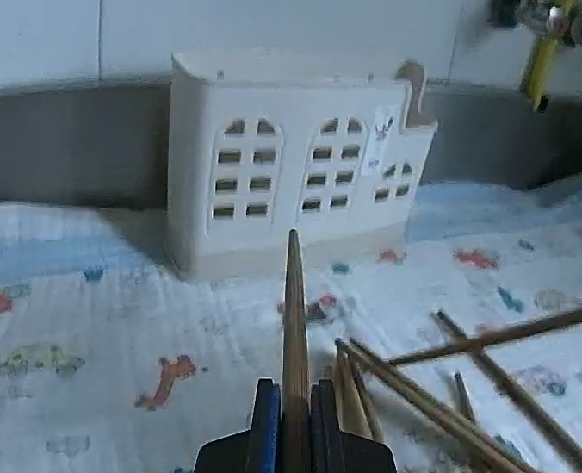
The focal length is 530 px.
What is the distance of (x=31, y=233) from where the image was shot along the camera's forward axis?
1.149ft

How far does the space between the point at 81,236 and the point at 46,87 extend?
0.372 ft

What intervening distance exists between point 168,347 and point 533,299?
27.5 cm

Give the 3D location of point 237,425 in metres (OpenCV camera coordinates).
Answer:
(-0.027, 0.095, 0.255)

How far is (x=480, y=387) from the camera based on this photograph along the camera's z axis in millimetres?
297

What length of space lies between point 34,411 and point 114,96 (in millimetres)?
227

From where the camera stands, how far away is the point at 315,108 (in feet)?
1.027

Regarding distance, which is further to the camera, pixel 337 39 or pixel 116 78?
pixel 337 39

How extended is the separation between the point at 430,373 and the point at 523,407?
0.061 metres

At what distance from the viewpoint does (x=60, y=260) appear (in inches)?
13.72

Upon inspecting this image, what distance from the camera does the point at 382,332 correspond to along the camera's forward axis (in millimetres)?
330

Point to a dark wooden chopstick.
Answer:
(295,326)

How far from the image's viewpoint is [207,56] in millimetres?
329

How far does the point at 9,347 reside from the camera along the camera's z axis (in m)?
0.276

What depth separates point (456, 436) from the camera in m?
0.257

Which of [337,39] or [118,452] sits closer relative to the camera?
[118,452]

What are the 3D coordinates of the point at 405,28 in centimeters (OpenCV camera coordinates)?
(10.4, -19.1, 45.2)

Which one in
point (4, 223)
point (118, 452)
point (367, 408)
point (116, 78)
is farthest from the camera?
point (116, 78)

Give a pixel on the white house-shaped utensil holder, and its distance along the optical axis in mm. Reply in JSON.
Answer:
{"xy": [294, 162], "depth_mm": 330}
